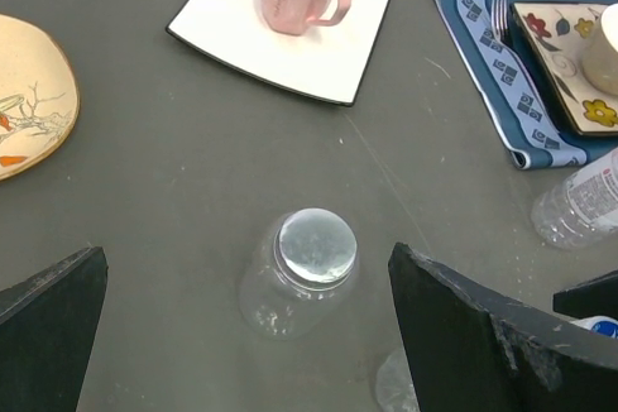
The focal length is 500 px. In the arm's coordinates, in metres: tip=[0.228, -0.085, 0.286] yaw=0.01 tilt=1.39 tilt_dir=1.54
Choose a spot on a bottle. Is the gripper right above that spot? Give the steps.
Bottle: at (597, 202)
Going straight down, the gripper lands at: (191, 389)
Error right in the image ≈ 0.345 m
Error up in the image ≈ 0.151 m
Image right, in the arm's axes = (cos(yaw), sin(yaw)) = (cos(0.01), sin(0.01)) = (1.000, 0.010)
Image up, in the arm's axes = (-sin(yaw), cos(yaw)) = (-0.010, 1.000)
Move = error right × image right + error up × image up = 0.345 × (1.000, 0.010) + 0.151 × (-0.010, 1.000) = (0.343, 0.154) m
Goal = tip + move = (0.228, -0.085) + (0.343, 0.154) = (0.571, 0.069) m
Length of the move = √(0.343² + 0.154²) = 0.376 m
Lined up (within 0.02 m)? 0.376 ≥ 0.02, so no
